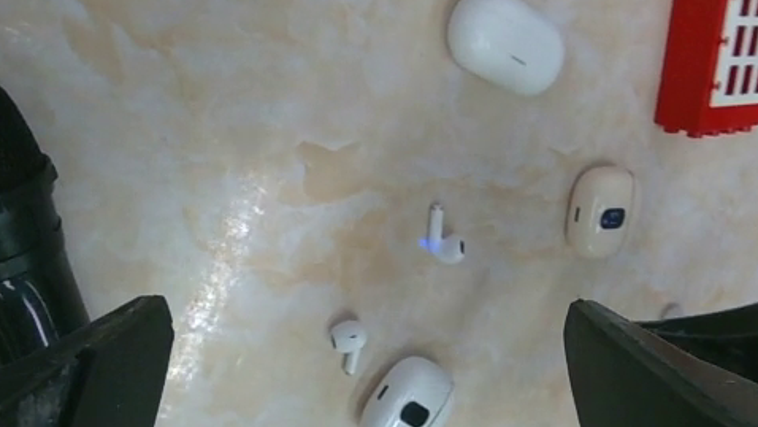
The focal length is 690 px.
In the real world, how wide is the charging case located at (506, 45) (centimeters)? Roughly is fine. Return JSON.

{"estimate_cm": 4}

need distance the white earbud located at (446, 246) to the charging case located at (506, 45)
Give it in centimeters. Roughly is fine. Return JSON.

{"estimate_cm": 10}

